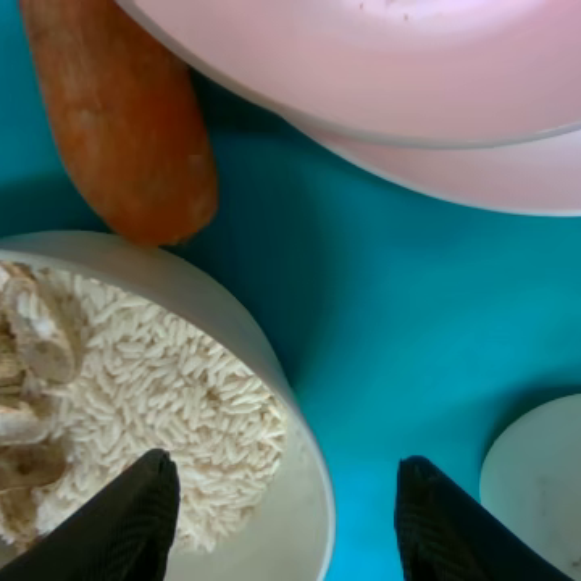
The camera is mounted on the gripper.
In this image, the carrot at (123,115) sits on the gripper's left.
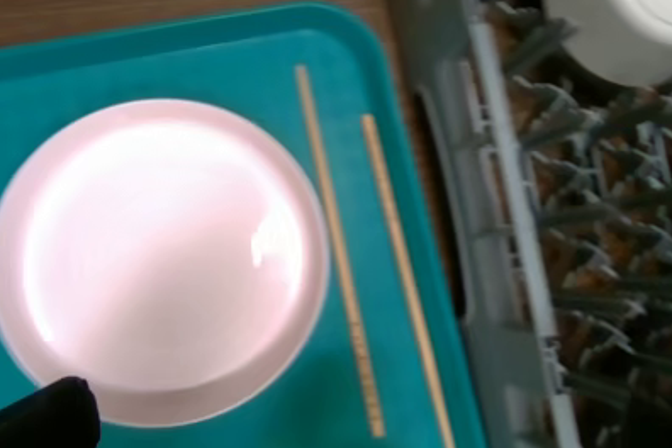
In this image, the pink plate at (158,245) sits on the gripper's left.
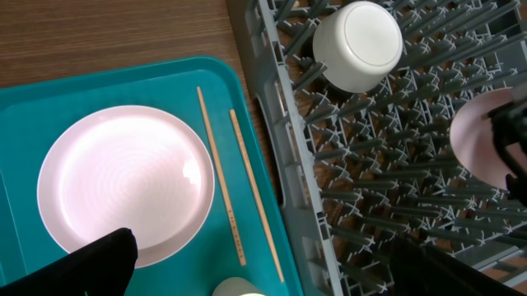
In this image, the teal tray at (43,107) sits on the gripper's left.
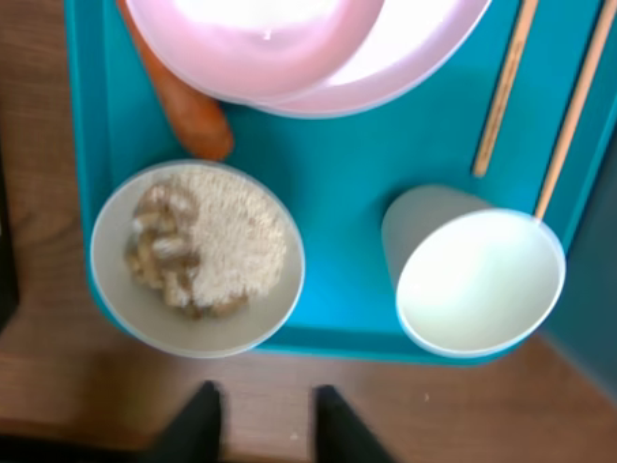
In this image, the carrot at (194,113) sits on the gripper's left.
